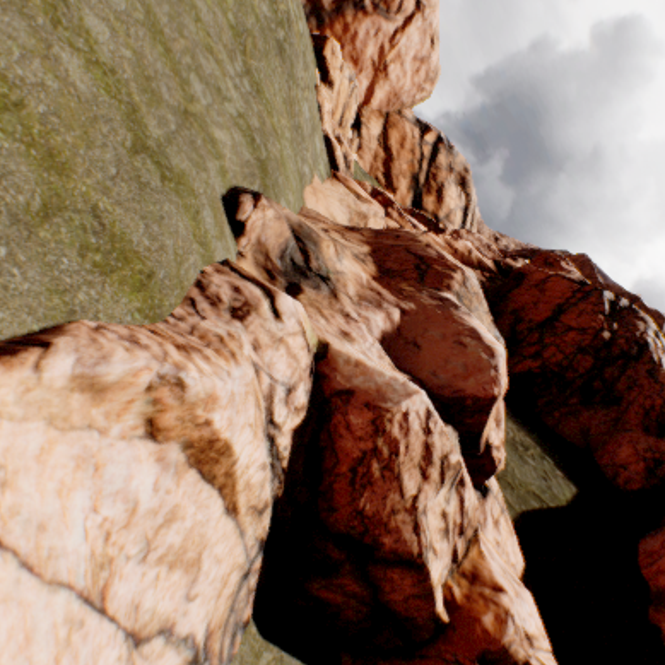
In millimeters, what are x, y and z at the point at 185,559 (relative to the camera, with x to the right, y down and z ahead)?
(-2026, 3211, 8545)

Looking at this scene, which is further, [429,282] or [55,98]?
[429,282]

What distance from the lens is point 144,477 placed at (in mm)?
7877

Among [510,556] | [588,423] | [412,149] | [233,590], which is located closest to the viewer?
[233,590]

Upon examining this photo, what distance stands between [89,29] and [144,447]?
795 centimetres

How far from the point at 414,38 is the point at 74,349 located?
186 feet

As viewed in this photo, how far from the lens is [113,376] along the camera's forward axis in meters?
7.43

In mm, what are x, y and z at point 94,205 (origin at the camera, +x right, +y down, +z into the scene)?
(-3640, -2022, 8950)

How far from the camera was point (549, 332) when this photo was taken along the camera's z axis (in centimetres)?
3624

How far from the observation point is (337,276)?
1689cm

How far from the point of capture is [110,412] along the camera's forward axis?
7.46 m

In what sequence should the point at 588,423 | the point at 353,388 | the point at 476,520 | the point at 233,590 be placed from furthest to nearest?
the point at 588,423 → the point at 476,520 → the point at 353,388 → the point at 233,590

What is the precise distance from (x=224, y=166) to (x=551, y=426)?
2627 cm

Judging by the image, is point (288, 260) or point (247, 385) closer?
point (247, 385)

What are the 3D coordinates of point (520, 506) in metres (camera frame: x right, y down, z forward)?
(8.12, 7.35, 23.20)

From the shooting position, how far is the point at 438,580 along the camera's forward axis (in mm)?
13120

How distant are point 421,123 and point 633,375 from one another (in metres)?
39.5

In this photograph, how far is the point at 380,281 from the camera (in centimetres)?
1829

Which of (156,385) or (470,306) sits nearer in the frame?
(156,385)

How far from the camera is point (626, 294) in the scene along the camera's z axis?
72126mm

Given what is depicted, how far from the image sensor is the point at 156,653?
8.03m

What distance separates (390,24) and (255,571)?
53360mm

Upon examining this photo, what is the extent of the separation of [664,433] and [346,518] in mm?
28536
